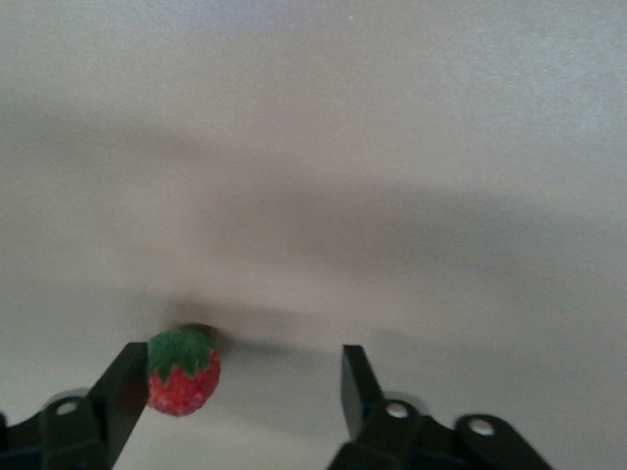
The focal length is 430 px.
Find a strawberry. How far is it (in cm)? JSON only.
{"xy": [183, 358], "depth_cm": 16.2}
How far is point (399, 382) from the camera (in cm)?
18.5
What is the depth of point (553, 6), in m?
0.14
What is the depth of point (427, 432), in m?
0.11
